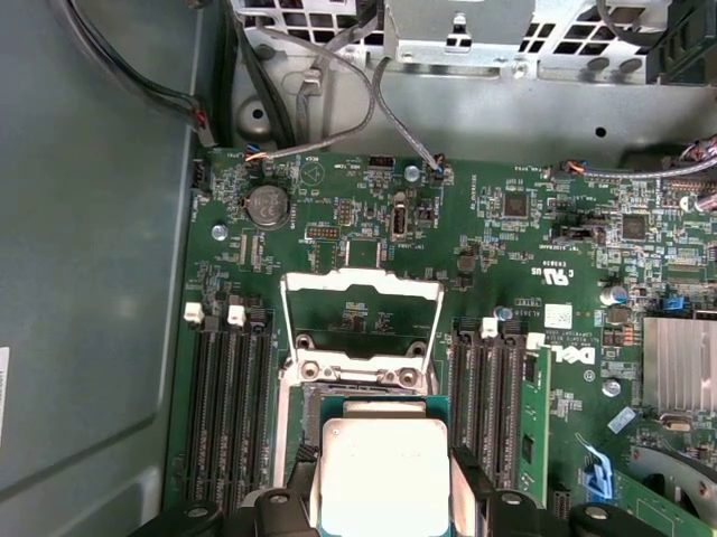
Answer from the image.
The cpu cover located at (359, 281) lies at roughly 0.17 meters from the camera.
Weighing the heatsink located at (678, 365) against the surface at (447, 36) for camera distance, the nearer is the surface at (447, 36).
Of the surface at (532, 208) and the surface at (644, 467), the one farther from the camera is the surface at (532, 208).
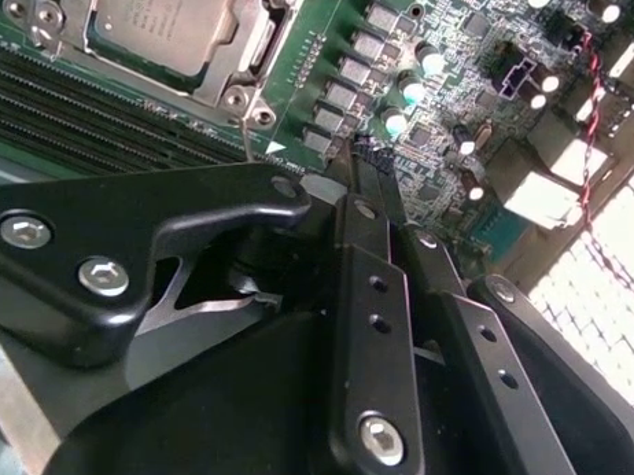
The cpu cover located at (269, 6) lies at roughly 0.18 meters from the camera.
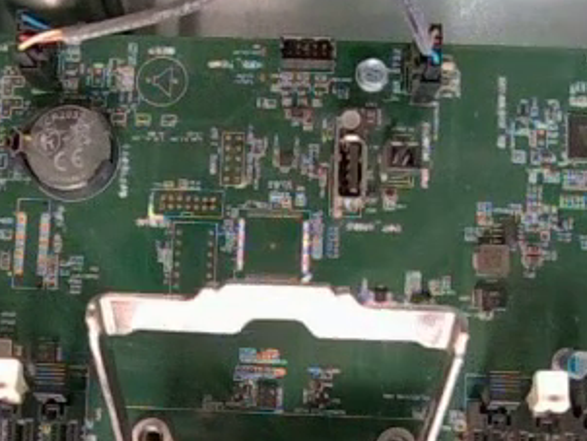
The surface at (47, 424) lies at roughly 0.17 meters from the camera.
